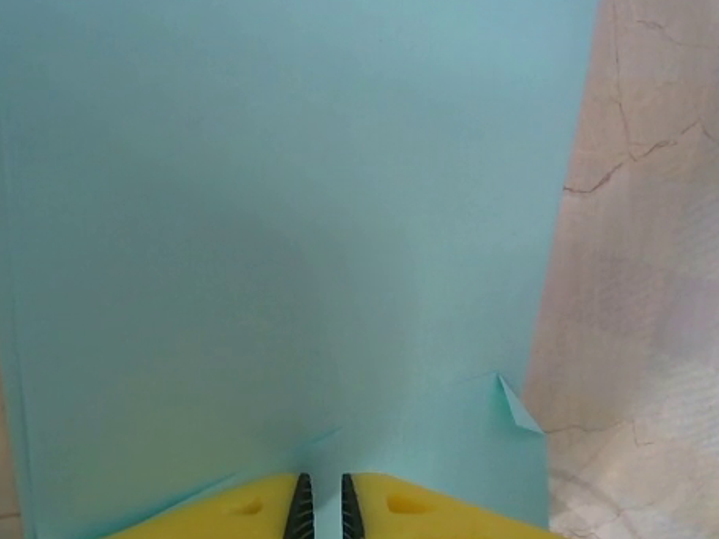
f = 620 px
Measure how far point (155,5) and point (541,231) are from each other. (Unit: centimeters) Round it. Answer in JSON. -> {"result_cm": 8}
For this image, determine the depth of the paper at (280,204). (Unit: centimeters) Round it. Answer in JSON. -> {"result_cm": 8}
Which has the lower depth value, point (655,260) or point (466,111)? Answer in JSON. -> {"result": "point (466,111)"}
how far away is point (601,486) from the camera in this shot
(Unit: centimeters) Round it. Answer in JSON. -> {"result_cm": 19}
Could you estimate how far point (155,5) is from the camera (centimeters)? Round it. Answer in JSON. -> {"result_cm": 6}
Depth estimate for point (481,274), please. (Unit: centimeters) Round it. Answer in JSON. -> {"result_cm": 11}
